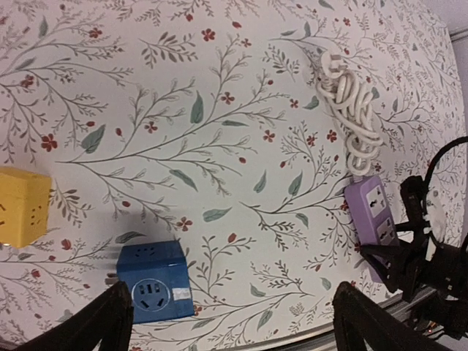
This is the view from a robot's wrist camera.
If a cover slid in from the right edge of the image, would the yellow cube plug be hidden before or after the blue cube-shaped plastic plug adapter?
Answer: after
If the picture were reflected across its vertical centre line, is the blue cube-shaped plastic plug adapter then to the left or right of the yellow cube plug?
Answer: left
